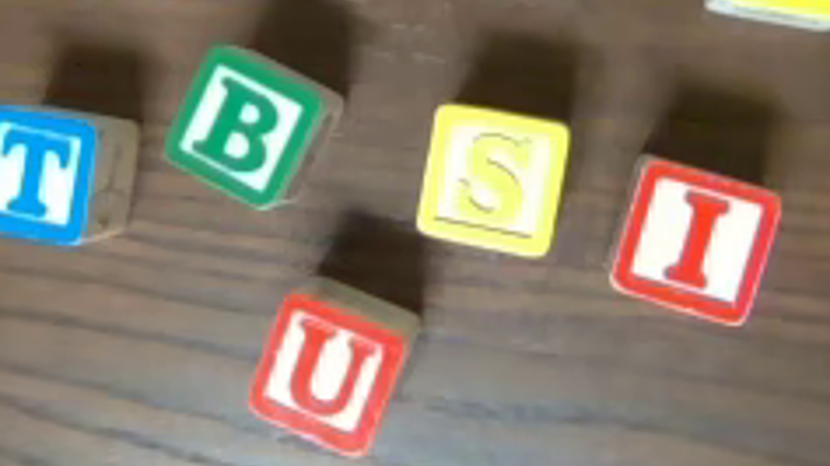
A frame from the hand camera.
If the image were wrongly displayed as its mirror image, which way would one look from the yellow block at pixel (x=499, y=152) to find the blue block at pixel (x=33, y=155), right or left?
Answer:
Right.
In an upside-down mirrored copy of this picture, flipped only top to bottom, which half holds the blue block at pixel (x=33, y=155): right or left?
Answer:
Left.
